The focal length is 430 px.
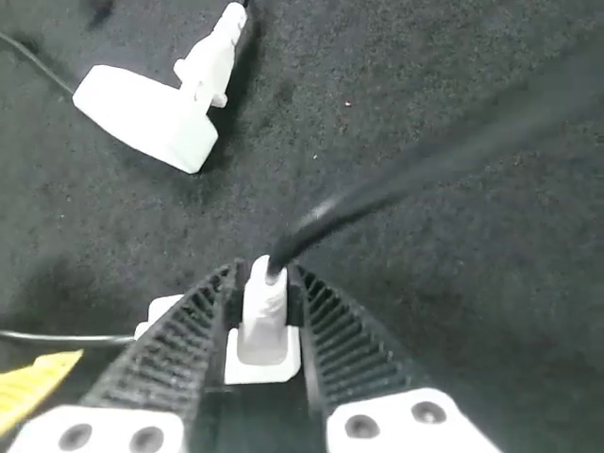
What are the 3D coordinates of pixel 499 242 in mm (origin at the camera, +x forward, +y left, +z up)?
(146, -69, -8)

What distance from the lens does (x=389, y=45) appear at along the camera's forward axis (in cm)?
17.1

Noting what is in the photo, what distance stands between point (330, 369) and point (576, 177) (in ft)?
0.370

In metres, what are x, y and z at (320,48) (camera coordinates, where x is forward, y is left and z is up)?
(0.177, -0.010, 0.071)

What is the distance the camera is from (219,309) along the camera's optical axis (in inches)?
4.27

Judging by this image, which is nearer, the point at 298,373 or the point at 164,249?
the point at 298,373

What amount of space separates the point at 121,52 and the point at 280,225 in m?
0.114

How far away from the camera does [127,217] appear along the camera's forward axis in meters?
0.177

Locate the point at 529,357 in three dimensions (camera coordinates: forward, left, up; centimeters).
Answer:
(13.6, -7.4, -4.3)

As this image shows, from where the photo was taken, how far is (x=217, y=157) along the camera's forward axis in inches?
6.91

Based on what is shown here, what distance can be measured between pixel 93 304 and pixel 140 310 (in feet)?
0.068

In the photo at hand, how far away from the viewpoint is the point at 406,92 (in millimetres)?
165

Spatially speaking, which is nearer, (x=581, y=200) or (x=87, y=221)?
(x=581, y=200)

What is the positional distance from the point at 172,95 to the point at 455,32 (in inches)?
4.35

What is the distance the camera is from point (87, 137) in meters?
0.191

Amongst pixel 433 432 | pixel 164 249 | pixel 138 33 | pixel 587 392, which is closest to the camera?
pixel 433 432

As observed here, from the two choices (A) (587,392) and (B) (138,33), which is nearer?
(A) (587,392)

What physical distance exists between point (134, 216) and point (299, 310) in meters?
0.092

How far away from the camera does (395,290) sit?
149 millimetres

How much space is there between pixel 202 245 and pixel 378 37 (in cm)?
10.9

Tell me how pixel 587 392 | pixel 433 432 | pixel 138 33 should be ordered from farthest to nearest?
pixel 138 33 > pixel 587 392 > pixel 433 432

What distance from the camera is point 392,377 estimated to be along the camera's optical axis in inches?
3.43

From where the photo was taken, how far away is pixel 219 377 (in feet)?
0.312
